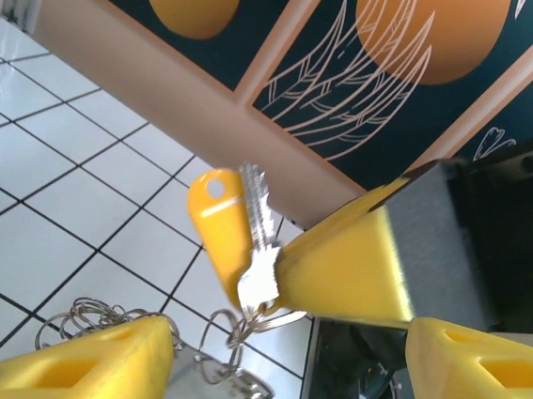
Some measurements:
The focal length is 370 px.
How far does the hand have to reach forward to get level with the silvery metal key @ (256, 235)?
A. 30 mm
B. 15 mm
A. 30 mm
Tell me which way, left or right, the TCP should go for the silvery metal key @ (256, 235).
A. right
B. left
B. left
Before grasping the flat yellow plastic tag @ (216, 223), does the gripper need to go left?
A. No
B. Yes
B. Yes
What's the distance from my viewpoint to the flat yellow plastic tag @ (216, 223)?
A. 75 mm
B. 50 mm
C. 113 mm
C. 113 mm
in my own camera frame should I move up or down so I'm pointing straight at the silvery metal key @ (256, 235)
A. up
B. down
A. up
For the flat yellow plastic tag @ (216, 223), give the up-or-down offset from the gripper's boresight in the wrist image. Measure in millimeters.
Up 15 mm.
